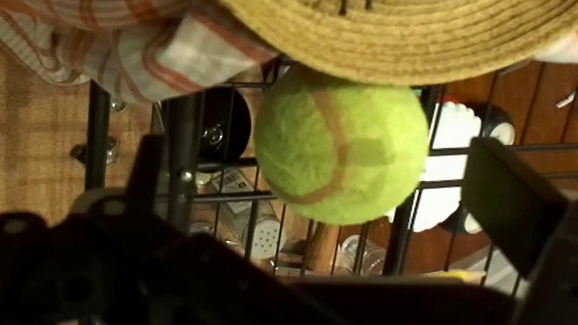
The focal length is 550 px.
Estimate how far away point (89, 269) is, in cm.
11.3
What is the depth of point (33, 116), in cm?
50.7
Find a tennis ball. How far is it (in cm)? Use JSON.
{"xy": [342, 129], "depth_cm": 18.3}
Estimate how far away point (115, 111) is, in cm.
53.2
